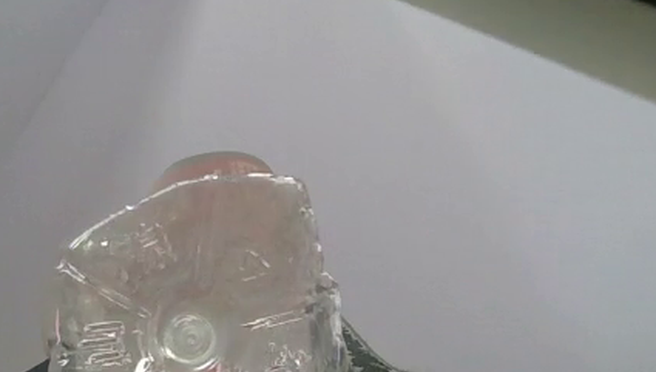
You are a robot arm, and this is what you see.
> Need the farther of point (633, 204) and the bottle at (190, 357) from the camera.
point (633, 204)
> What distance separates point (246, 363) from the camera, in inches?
3.6 inches
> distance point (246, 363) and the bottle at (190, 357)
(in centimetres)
0.8 centimetres
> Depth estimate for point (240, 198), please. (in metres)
0.098 metres
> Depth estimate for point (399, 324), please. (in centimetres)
81.3 centimetres
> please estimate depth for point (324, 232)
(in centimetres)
86.0 centimetres
